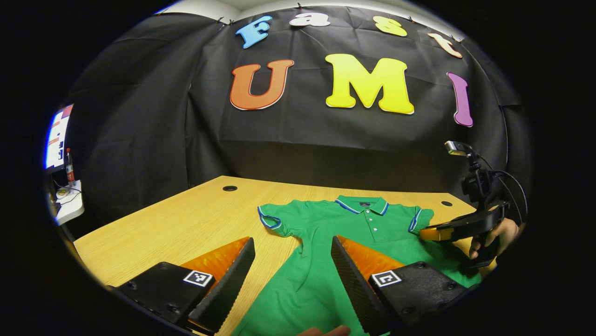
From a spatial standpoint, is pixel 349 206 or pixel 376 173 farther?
pixel 376 173

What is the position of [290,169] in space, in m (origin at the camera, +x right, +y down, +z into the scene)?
(-0.024, 0.001, 0.590)

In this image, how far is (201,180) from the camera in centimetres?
65.8

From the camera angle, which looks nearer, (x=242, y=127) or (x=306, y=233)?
(x=306, y=233)

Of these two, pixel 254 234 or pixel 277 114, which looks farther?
pixel 277 114

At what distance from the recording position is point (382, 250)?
0.675 feet

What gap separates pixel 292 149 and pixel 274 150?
0.07 meters

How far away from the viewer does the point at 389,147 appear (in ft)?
1.63

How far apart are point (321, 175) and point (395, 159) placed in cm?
31.8

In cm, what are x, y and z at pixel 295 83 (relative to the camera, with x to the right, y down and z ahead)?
(-0.4, -39.4, 51.6)

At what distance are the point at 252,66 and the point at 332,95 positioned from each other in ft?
1.36

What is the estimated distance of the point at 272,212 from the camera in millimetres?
345

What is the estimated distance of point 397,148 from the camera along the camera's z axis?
1.605 feet

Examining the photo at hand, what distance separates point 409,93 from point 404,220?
22.18 inches

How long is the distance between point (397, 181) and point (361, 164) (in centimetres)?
19.5

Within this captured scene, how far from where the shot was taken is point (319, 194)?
1.654ft

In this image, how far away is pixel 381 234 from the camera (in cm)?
25.5

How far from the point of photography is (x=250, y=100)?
55.5 centimetres

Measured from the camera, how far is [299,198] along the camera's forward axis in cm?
46.7

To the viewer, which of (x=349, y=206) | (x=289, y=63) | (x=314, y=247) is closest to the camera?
(x=314, y=247)

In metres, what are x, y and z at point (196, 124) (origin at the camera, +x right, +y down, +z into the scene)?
(-0.514, -0.261, 0.610)

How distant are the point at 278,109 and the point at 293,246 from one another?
0.53m

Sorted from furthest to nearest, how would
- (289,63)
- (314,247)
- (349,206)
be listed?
(289,63) > (349,206) > (314,247)
